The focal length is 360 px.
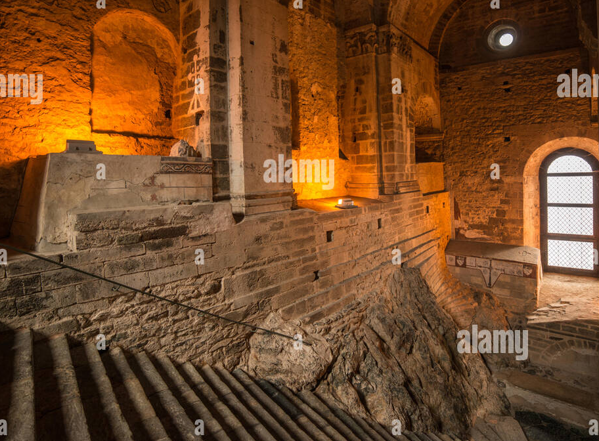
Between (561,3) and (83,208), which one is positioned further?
(561,3)

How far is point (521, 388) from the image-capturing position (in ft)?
20.3

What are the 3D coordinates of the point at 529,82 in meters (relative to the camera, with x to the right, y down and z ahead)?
(6.16, -3.72, 9.41)

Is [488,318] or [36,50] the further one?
[488,318]

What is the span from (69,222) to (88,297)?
0.70 meters

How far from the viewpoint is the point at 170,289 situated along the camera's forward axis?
12.4ft

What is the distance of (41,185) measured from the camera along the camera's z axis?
337cm

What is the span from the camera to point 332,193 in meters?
8.01

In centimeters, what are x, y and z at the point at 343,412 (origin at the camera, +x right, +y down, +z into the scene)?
(51, 219, 422)

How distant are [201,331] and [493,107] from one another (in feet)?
32.6

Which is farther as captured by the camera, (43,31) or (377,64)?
(377,64)

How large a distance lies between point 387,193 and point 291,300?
3.92 meters

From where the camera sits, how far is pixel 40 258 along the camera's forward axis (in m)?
2.94

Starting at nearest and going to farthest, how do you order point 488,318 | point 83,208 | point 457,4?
1. point 83,208
2. point 488,318
3. point 457,4

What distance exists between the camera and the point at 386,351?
534cm

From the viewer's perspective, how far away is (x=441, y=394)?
208 inches

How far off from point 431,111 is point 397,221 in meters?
4.79

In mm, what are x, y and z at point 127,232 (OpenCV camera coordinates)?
(-1662, 110, 3472)

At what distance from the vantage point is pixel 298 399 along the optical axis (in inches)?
161

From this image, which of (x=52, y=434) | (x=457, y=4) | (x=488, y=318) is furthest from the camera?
(x=457, y=4)

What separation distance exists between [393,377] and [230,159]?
3579 millimetres

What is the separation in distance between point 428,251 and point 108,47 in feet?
25.4

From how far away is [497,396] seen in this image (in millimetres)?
5956
